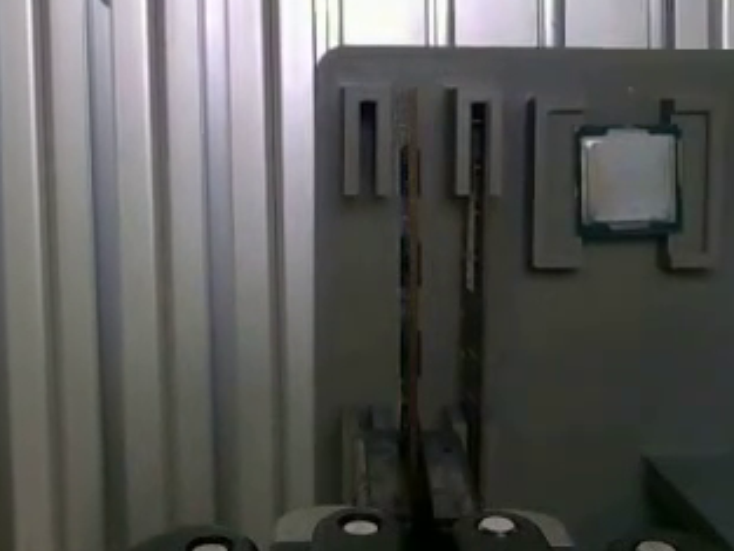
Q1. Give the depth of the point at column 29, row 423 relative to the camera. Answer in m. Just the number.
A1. 0.329

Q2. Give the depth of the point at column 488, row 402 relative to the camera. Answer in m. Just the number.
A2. 0.331

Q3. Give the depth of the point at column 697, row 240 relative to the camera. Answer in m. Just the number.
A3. 0.318

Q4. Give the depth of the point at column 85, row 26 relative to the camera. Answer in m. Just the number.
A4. 0.308

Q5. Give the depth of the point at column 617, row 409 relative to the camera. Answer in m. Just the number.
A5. 0.334

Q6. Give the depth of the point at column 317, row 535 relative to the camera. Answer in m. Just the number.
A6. 0.120

